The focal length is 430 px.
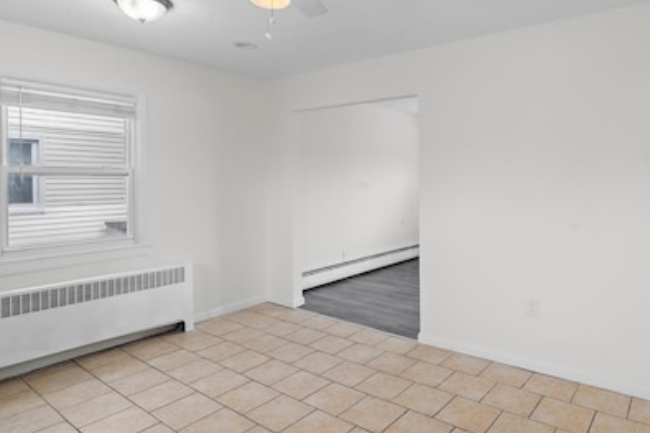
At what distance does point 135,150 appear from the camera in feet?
13.4

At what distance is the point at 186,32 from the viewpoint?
337 centimetres

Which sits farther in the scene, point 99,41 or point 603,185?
point 99,41

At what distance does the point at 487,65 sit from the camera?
3.05 meters

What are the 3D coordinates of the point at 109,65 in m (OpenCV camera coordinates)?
(-1.74, -1.28, 3.84)

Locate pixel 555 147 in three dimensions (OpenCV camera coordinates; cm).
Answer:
(164, -49, 277)

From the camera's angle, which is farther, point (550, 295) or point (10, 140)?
point (10, 140)

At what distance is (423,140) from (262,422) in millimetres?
2331

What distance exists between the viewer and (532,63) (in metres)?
2.83

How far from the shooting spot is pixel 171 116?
4250 mm

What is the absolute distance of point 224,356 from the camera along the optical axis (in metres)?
3.67

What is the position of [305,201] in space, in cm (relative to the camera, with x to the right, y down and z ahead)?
(-20, -20, 551)

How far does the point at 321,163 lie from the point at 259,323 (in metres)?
2.25

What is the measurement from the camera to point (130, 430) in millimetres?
2741

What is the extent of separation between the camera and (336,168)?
19.5 ft

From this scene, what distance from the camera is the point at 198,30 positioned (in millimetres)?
3316

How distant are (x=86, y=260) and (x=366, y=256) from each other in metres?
3.61

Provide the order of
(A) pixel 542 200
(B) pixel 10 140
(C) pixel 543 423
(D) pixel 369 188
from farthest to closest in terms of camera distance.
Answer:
(D) pixel 369 188 → (B) pixel 10 140 → (A) pixel 542 200 → (C) pixel 543 423

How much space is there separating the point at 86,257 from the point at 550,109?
378 cm

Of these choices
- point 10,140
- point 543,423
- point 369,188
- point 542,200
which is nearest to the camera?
point 543,423

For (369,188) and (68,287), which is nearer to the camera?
(68,287)

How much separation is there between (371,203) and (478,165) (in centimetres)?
338

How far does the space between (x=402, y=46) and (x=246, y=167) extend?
7.29ft
